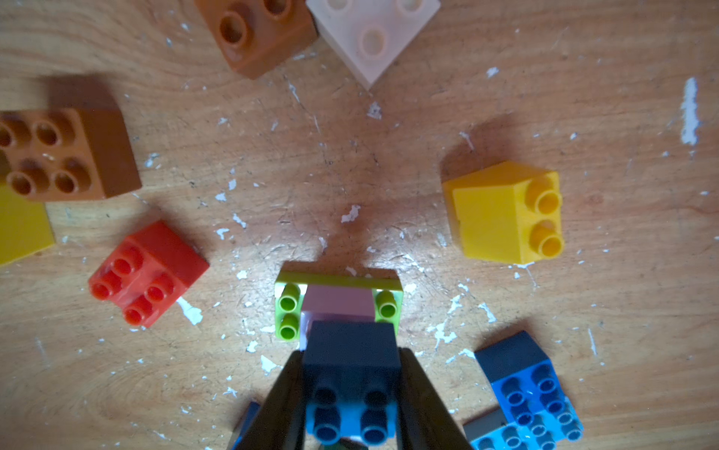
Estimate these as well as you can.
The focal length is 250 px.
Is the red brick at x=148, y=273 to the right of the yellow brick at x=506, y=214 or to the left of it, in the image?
left

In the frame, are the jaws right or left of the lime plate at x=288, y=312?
right

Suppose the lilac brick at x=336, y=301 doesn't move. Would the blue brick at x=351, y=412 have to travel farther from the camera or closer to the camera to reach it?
farther

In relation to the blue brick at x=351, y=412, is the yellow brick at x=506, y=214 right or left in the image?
right

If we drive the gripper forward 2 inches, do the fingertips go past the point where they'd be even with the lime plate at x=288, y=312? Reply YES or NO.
YES

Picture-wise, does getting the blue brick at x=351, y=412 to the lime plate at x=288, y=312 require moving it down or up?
up

